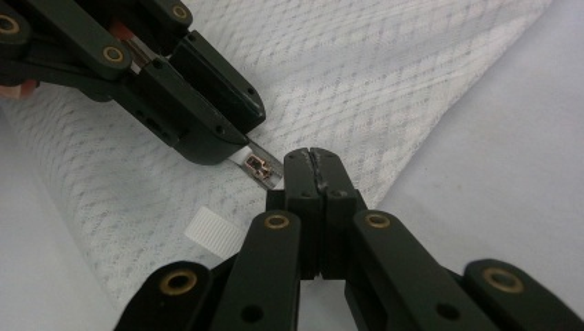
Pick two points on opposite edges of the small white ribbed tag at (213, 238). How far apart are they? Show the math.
Actual size ~ 1.1 cm
Endpoints: (207, 248), (224, 221)
Apparent size = sqrt((224 - 207)**2 + (248 - 221)**2) = 32 px
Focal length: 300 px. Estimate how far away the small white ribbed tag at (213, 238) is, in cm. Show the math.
Depth = focal length * actual size / apparent size = 300 * 1.1 / 32 = 10.3 cm
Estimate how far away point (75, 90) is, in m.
0.150
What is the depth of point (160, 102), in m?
0.094
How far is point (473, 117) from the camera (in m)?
0.119
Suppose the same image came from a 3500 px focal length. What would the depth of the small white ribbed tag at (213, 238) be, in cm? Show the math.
Depth = focal length * actual size / apparent size = 3500 * 1.1 / 32 = 120.3 cm
